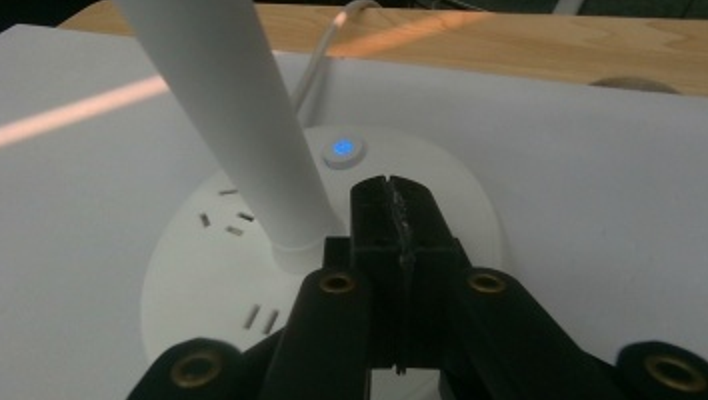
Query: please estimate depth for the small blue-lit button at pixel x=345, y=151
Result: Around 16.0 centimeters.
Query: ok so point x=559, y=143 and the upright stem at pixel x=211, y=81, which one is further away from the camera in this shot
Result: Point x=559, y=143.
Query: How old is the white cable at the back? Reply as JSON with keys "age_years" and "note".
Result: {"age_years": null, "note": "can't tell the cable's age from a photo"}
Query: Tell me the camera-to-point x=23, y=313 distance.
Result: Around 18.2 centimeters.
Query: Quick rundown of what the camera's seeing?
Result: A black gripper reaches in from the bottom, over a white socket unit with a thick post rising from it. The unit sits on a white surface, with wood showing behind it. A streak of warm light crosses the scene.
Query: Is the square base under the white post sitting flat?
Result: The base under the white post is round, not square, and it looks to be sitting flat.
